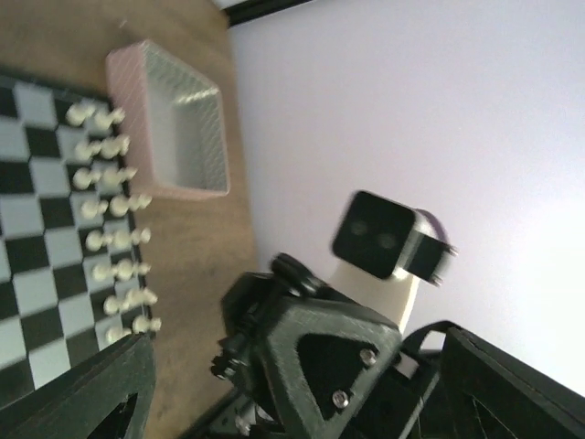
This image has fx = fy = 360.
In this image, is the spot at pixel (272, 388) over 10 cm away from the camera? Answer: yes
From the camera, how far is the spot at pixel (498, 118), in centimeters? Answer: I'd estimate 64.0 cm.
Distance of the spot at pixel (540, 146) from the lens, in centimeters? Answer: 62.0 cm.
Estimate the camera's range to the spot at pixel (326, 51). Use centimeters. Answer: Roughly 73.6 cm from the viewpoint.
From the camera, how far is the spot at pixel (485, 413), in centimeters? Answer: Close to 8.0 cm.
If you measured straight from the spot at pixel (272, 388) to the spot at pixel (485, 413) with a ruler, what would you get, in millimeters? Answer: It comes to 71 mm.
